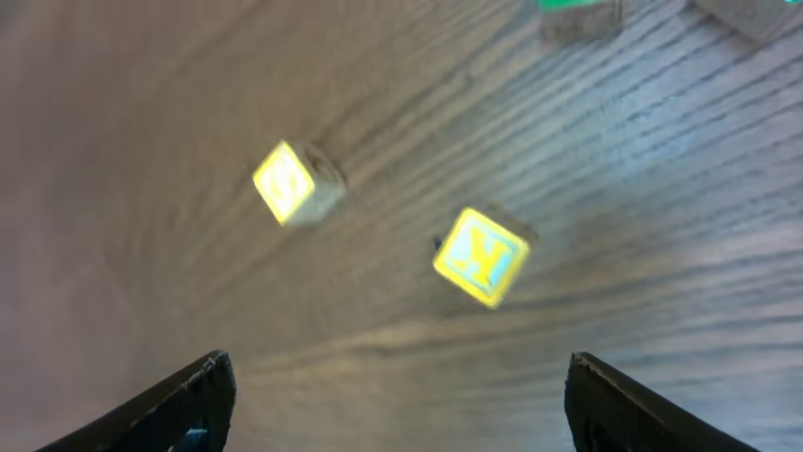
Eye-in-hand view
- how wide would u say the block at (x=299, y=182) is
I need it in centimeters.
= 4.4
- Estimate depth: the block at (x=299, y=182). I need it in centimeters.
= 20.6
